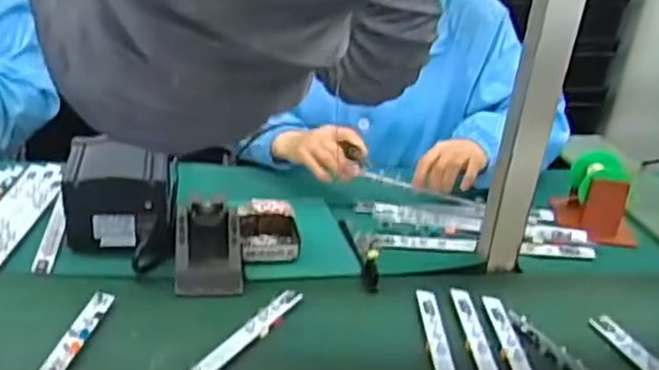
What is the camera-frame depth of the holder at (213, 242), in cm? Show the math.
Edges: (208, 201), (208, 296)
Physical size across the view ≈ 11.5 cm
Apparent size = 296 - 201 = 95 px
Focal length ≈ 700 px
Distance from the camera = focal length * physical size / apparent size = 700 * 11.5 / 95 = 84.7 cm
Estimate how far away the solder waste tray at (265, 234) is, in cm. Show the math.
Edges: (268, 198), (268, 263)
Physical size across the view ≈ 8.3 cm
Apparent size = 263 - 198 = 65 px
Distance from the camera = focal length * physical size / apparent size = 700 * 8.3 / 65 = 89.4 cm
